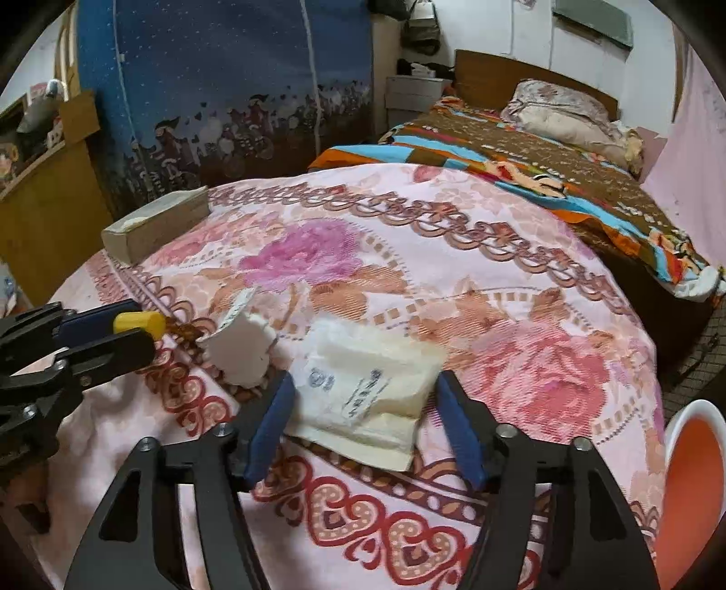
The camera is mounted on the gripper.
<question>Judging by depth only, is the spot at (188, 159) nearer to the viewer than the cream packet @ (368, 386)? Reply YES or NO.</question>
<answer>NO</answer>
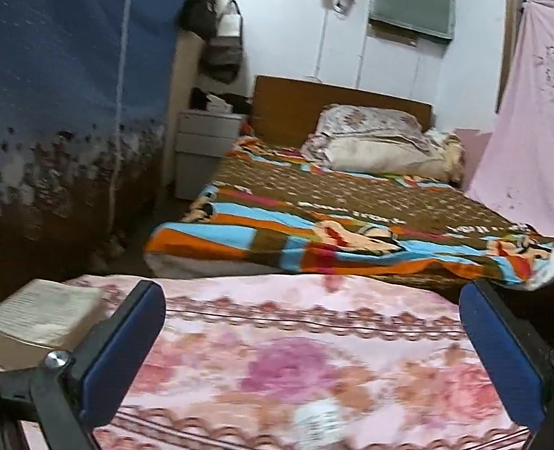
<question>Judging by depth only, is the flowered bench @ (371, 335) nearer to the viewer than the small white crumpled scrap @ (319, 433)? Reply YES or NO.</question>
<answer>NO</answer>
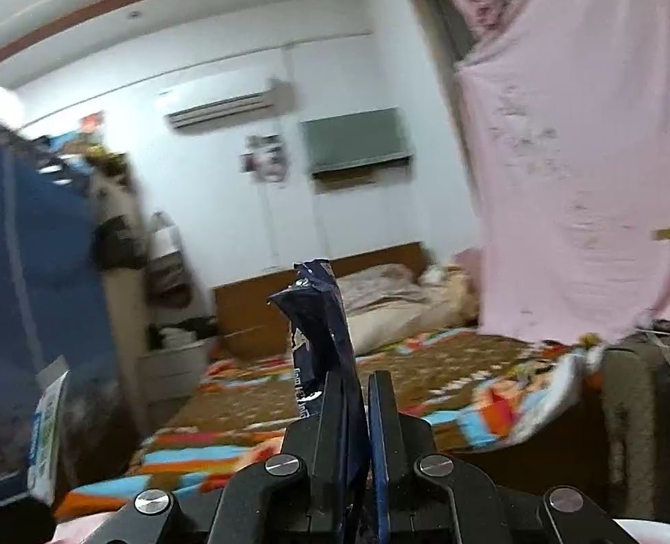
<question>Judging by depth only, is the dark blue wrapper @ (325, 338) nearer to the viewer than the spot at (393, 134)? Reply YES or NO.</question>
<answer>YES</answer>
